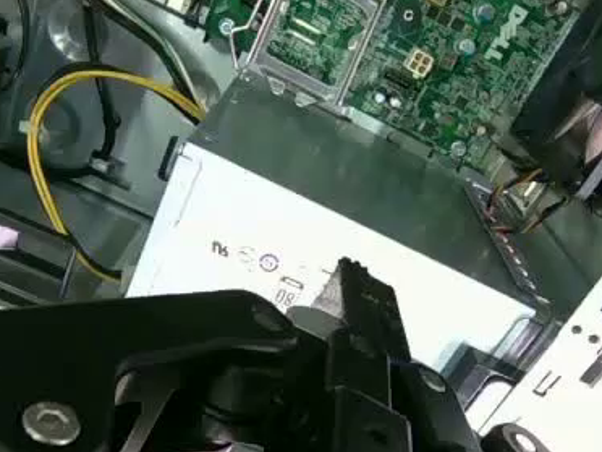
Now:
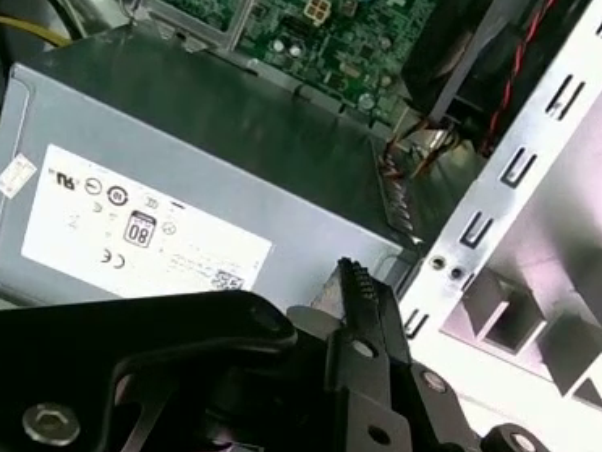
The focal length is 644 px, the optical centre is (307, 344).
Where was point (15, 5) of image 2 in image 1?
[118, 55]
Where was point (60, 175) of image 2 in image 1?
[216, 244]
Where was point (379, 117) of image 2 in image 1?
[469, 163]
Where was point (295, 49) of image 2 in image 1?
[395, 100]
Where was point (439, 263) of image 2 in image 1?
[578, 329]
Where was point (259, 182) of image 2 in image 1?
[407, 251]
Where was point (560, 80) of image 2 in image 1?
out of view
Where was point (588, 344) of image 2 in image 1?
out of view
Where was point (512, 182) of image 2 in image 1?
out of view
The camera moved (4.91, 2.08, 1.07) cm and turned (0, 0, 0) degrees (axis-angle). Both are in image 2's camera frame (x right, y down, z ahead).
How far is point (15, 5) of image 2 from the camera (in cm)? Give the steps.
In image 1: (118, 55)
Lens distortion: small
Corrected for the turn = (118, 55) rotated by (0, 0, 0) degrees = (118, 55)
Disparity in x = 118 - 15 = 103 px
Pixels from centre = 118 - 307 = -189 px
Depth = (focal length * move right - pixels from centre * move ahead) / disparity = (644 * 4.91 - (-189) * 1.07) / 103 = (3162.04 - (-202.23)) / 103 = 3364.27 / 103 = 32.7 cm
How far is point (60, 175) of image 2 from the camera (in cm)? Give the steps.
In image 1: (216, 244)
Lens distortion: small
Corrected for the turn = (216, 244) rotated by (0, 0, 0) degrees = (216, 244)
Disparity in x = 216 - 60 = 156 px
Pixels from centre = 216 - 307 = -91 px
Depth = (focal length * move right - pixels from centre * move ahead) / disparity = (644 * 4.91 - (-91) * 1.07) / 156 = (3162.04 - (-97.37)) / 156 = 3259.41 / 156 = 20.9 cm
